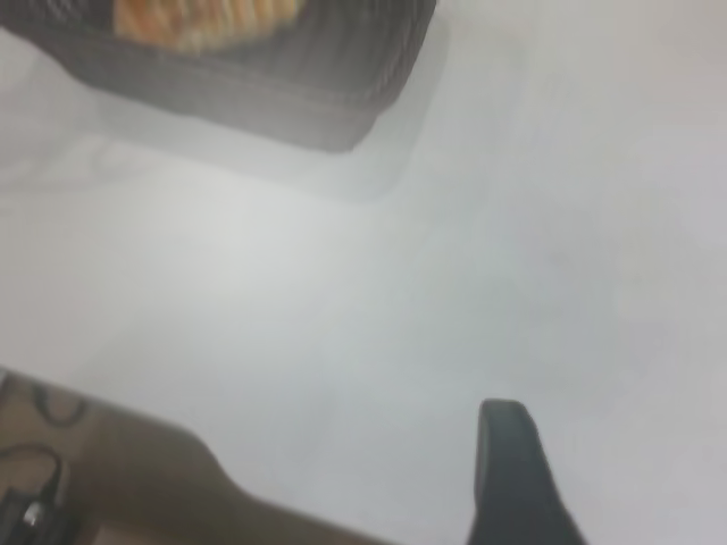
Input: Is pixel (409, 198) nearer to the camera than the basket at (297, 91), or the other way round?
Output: The basket at (297, 91).
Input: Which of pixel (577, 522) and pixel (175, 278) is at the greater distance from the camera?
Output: Pixel (175, 278).
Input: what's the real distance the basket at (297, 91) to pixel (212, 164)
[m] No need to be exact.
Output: 0.12 m.
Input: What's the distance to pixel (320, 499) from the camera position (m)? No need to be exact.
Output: 0.41 m.
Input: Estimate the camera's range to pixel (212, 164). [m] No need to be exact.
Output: 0.52 m.
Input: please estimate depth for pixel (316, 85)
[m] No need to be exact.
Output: 0.54 m.
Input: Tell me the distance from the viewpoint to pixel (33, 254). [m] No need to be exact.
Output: 0.48 m.
